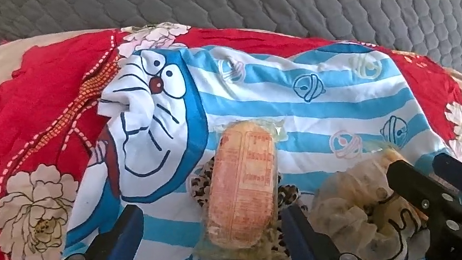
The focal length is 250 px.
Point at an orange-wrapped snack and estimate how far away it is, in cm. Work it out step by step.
Location: (242, 186)
Edges: (210, 182), (277, 189)
Size in the image = √((277 - 210)² + (189 - 182)²) = 67 px
Physical size ≈ 3.9 cm
Distance from the camera = focal length × physical size / size in the image = 250 × 3.9 / 67 = 14.6 cm
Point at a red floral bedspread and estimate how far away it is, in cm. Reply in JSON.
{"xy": [39, 118], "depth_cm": 22.7}
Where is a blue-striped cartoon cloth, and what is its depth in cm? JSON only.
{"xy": [338, 97], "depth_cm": 24.7}
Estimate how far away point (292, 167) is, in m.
0.210
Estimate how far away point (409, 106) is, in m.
0.211
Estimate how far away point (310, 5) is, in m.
0.410
